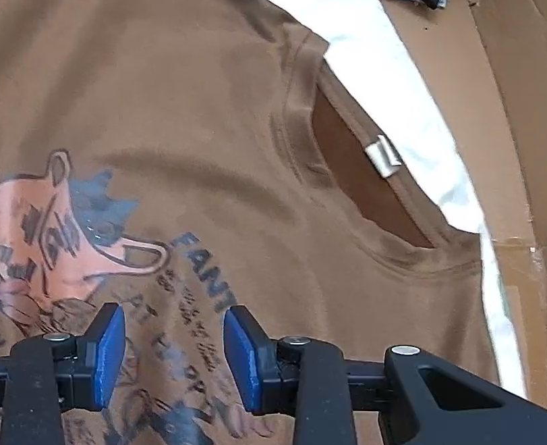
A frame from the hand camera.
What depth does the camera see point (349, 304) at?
Somewhere near 32.4 cm.

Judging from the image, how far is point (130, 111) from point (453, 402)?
Close to 29.0 cm.

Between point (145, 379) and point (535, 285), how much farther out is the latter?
Point (535, 285) sits 16.0 cm further back.

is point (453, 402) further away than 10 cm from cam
No.

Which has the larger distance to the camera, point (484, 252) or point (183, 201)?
Point (484, 252) is further away.

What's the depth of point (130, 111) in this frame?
I'd say 31.9 cm.

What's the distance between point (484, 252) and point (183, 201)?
Looks like 25.5 cm.

